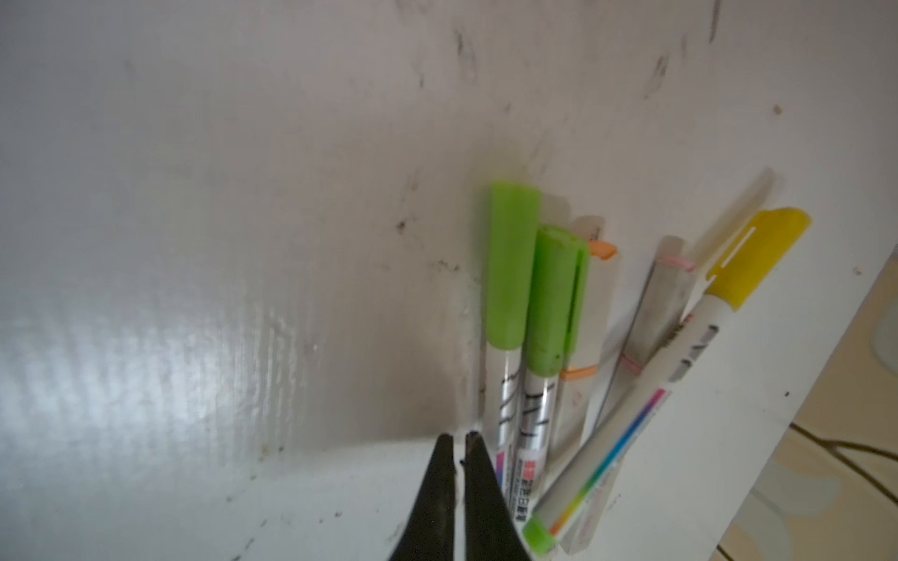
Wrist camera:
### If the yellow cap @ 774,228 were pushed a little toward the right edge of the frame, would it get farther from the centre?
Yes

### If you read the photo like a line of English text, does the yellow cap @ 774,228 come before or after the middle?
After

